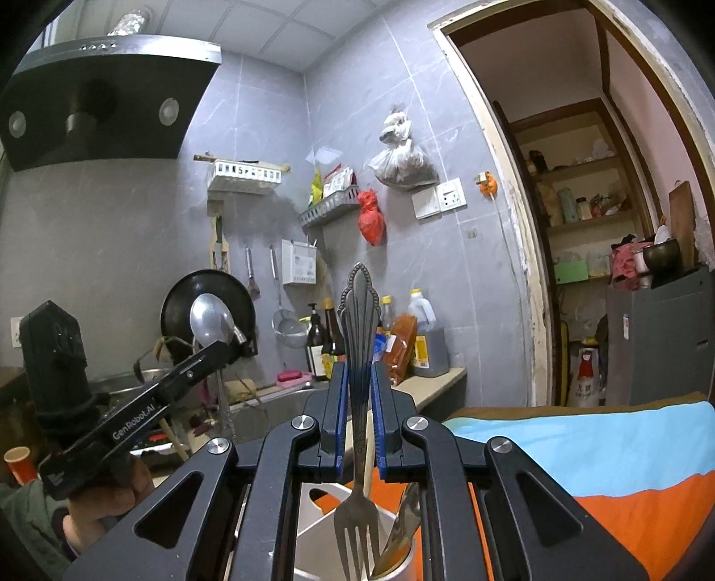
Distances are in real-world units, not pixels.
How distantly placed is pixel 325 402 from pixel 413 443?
3.4 centimetres

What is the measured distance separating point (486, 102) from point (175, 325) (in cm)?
113.8

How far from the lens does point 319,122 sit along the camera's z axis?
110.7 centimetres

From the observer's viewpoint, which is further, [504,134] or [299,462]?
[504,134]

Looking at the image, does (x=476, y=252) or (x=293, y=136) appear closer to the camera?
(x=476, y=252)

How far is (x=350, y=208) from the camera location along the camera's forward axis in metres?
0.972

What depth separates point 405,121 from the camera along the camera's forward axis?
757 millimetres

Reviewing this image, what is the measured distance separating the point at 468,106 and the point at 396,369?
825 millimetres

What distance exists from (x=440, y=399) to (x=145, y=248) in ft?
3.432

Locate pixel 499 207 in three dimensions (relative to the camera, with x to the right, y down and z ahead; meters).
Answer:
(0.390, -0.247, 0.642)

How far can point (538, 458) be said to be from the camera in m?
0.244

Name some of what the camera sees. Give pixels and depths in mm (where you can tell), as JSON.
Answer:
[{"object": "metal utensil", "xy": [398, 532]}, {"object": "fork", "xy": [358, 402], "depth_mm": 107}, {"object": "white utensil holder", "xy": [315, 532], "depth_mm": 120}]

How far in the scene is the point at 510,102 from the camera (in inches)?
55.72

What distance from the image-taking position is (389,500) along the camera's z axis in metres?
0.261

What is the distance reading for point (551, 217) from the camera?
1475 mm

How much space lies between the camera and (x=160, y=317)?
66.6 centimetres

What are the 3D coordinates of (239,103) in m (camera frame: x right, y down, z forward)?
(-0.503, -0.850, 0.900)

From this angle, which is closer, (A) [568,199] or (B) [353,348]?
(B) [353,348]
